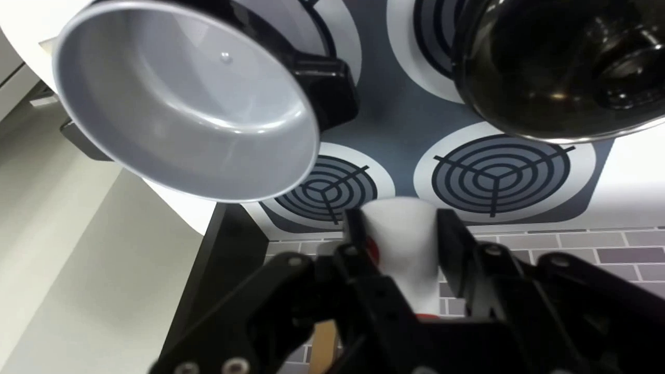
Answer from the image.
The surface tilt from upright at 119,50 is 17°.
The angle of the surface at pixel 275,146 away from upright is 8°.
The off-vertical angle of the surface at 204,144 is 16°.
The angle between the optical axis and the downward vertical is 52°.
